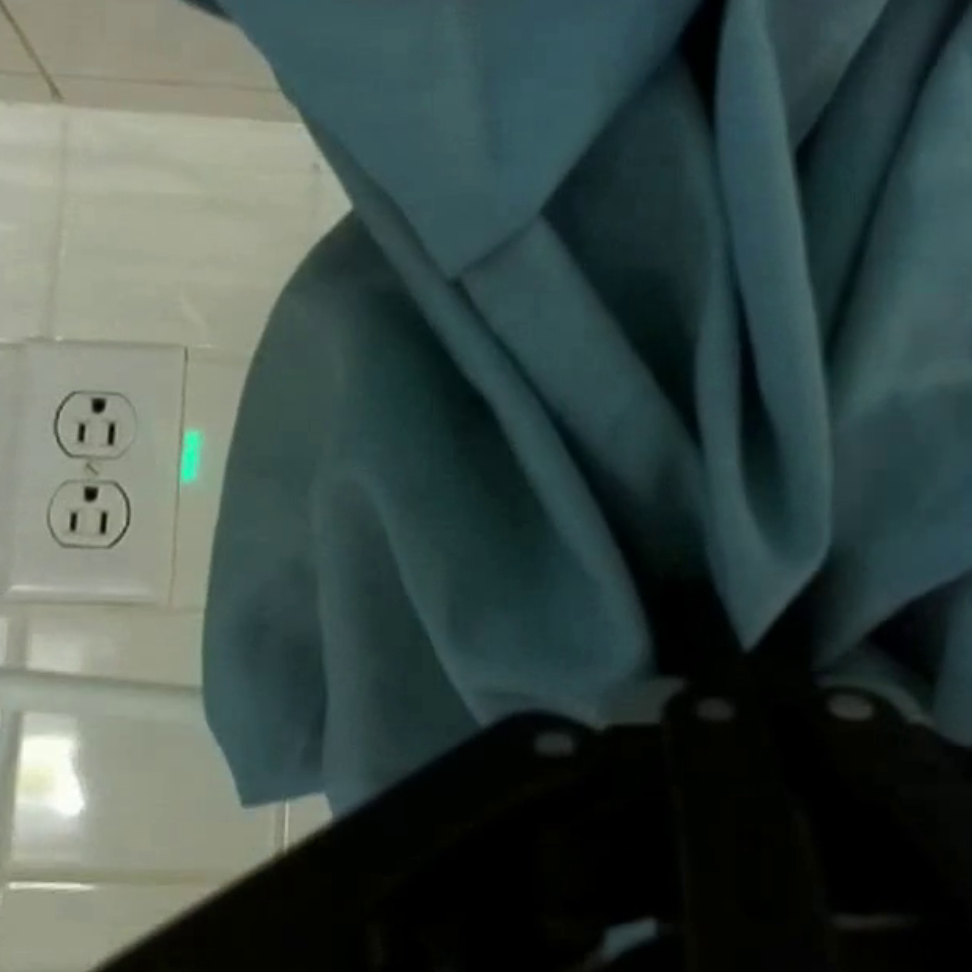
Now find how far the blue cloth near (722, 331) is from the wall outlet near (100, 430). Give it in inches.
Somewhere around 16 in.

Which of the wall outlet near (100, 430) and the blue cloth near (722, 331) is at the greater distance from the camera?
the wall outlet

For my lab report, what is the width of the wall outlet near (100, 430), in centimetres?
7 cm

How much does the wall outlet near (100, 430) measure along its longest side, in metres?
0.11 m.

